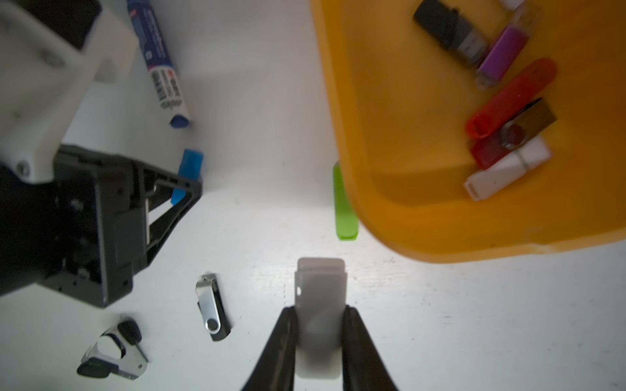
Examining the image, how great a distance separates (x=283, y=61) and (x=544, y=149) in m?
0.199

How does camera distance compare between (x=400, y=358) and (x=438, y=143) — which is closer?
(x=438, y=143)

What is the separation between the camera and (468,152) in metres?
0.165

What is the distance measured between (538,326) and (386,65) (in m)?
0.224

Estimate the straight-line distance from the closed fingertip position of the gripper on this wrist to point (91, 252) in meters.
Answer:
0.112

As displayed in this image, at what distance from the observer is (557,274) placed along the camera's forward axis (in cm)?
16.6

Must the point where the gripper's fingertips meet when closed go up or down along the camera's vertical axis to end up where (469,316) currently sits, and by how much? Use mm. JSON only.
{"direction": "down", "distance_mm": 42}

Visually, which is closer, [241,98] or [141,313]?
[241,98]

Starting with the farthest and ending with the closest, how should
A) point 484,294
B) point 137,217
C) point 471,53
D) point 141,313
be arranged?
1. point 141,313
2. point 484,294
3. point 471,53
4. point 137,217

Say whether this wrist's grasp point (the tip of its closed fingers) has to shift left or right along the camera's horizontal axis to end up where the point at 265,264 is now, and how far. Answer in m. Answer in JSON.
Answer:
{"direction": "left", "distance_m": 0.043}

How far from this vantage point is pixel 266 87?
0.184 metres

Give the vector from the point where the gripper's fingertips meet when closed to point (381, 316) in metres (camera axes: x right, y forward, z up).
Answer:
(0.060, 0.095, -0.048)

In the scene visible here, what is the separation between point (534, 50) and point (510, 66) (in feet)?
0.056

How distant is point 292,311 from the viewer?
9.0 centimetres

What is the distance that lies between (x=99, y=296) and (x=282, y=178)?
0.129 metres

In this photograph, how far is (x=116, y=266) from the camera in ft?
0.364

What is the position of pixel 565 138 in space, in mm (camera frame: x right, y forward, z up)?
(180, 155, 37)

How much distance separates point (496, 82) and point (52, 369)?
499mm

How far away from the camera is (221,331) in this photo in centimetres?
20.4

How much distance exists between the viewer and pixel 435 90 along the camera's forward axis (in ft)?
0.532

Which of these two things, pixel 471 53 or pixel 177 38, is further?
pixel 177 38

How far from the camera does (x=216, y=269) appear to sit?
0.208 metres

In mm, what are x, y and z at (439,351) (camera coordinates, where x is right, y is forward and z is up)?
(109, 187, -124)

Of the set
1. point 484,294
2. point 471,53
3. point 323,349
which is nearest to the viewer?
point 323,349

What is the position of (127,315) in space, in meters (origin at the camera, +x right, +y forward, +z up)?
(-0.191, 0.227, -0.116)

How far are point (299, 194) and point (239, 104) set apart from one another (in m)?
0.088

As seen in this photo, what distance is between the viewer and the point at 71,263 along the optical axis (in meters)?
0.110
